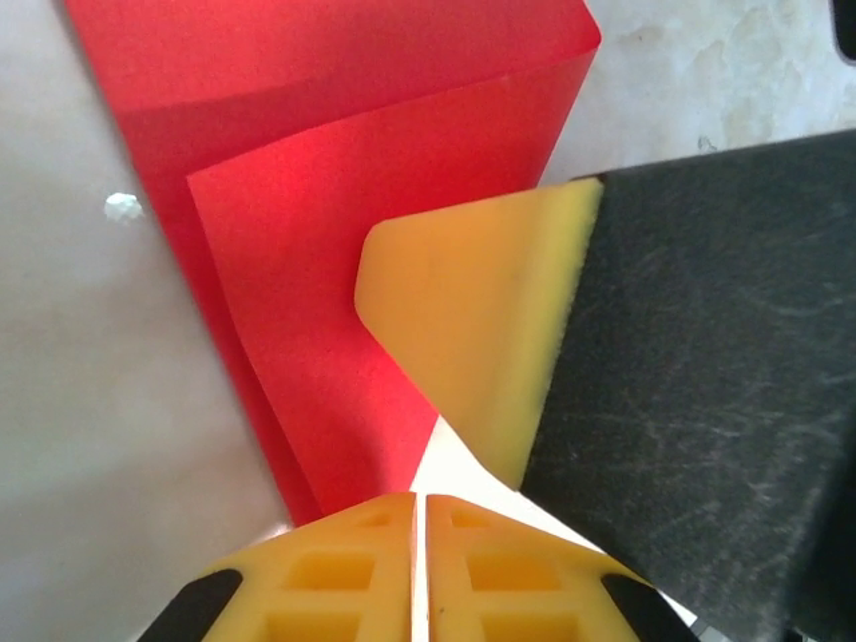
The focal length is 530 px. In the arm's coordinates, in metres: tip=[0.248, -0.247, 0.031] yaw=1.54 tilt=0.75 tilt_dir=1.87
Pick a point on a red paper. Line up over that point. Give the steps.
Red paper: pixel (209, 80)
Going straight down, the gripper lands at: (367, 479)
Error right in the image ≈ -0.025 m
Error up in the image ≈ 0.071 m
Image right, in the arm's axes = (cos(yaw), sin(yaw)) = (cos(1.54), sin(1.54)) = (0.031, 1.000)
Image up, in the arm's axes = (-sin(yaw), cos(yaw)) = (-1.000, 0.031)
Move = error right × image right + error up × image up = -0.025 × (0.031, 1.000) + 0.071 × (-1.000, 0.031) = (-0.072, -0.023) m
Goal = tip + move = (0.248, -0.247) + (-0.072, -0.023) = (0.176, -0.270) m
Length of the move = √((-0.072)² + (-0.023)²) = 0.076 m
Already lined up (within 0.02 m)? 0.076 ≥ 0.02, so no
